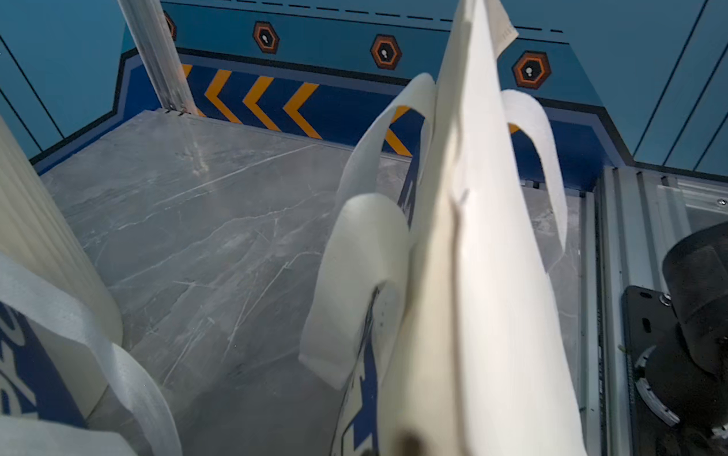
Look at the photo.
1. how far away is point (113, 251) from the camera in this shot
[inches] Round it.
approx. 18 in
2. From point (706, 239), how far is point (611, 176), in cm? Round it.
approx. 31 cm
